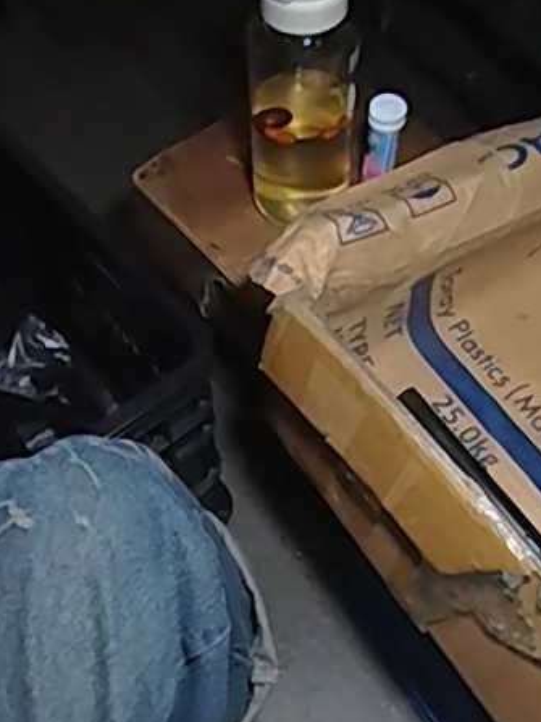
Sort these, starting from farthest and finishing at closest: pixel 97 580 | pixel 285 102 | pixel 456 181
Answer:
pixel 285 102 → pixel 456 181 → pixel 97 580

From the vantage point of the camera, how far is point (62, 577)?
18.25 inches

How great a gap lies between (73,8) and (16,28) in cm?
11.3

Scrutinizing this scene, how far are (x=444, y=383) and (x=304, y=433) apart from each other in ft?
0.451

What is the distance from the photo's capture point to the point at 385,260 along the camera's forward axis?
2.296 ft

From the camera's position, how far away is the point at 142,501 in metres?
0.489

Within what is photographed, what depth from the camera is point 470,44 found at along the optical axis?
48.38 inches

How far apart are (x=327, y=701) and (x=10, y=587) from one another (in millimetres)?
474

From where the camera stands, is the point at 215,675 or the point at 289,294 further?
the point at 289,294

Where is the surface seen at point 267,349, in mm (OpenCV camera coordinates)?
(-2, -8, 662)

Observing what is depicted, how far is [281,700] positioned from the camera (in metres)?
0.846

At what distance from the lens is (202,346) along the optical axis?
0.697m

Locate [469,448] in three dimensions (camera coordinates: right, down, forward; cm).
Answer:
(16.0, 7.0, 73.6)

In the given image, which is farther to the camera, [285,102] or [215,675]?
[285,102]

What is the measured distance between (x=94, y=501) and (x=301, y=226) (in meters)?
0.298

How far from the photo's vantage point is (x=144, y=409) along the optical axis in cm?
68.9

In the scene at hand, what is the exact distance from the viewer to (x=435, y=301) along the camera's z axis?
0.769 metres

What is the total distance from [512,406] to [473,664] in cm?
22.6

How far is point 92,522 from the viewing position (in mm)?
474

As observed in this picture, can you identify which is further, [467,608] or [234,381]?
[234,381]

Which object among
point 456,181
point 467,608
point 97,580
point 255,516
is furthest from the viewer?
point 255,516

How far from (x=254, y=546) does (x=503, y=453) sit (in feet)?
1.018

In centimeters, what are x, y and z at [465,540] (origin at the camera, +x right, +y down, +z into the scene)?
(12.3, 11.3, 57.2)
